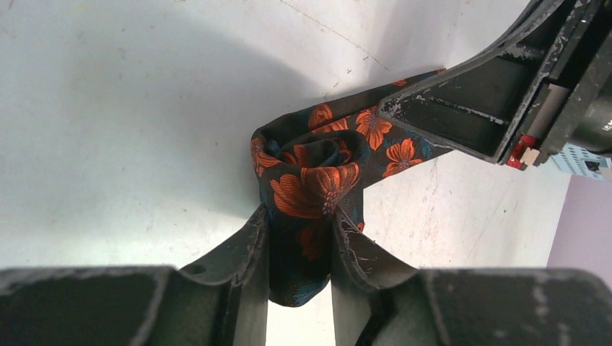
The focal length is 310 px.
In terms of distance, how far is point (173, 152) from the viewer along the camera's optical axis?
0.487 feet

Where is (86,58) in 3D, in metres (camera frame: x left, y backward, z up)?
(0.088, -0.122, 0.046)

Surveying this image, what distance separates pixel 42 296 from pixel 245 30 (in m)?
0.156

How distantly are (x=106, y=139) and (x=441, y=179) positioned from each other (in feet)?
0.962

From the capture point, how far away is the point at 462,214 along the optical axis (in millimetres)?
368

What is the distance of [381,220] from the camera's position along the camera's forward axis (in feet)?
0.867

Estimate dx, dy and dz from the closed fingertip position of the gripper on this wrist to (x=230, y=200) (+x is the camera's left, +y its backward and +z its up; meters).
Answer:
(0.040, -0.022, 0.003)

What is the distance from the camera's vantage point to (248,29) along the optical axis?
16.2cm

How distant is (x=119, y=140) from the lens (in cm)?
13.3

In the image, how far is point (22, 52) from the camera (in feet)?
0.361

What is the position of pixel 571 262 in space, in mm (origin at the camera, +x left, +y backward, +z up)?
(-593, -690, -200)

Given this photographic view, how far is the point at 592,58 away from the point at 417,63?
0.125 meters

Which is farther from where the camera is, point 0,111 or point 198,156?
point 198,156

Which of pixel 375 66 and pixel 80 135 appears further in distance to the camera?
pixel 375 66

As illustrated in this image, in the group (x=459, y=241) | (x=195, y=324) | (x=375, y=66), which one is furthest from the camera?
(x=459, y=241)

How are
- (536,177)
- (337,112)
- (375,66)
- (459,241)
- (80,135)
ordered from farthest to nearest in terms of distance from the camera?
(536,177)
(459,241)
(375,66)
(337,112)
(80,135)

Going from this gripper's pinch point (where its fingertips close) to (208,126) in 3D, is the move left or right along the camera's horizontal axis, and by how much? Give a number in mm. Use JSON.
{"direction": "left", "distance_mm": 48}

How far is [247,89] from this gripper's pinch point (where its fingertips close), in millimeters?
72

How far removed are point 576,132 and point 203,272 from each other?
210 mm

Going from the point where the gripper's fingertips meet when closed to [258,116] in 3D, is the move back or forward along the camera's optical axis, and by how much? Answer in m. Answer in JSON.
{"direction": "forward", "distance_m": 0.024}

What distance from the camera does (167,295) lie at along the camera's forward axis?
0.036m

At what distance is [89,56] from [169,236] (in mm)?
86

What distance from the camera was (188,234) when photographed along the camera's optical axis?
0.160 m

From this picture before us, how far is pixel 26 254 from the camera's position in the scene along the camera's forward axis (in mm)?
120

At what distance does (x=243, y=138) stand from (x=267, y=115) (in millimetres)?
20

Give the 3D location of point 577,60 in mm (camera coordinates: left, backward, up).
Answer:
(-138, -158, 58)
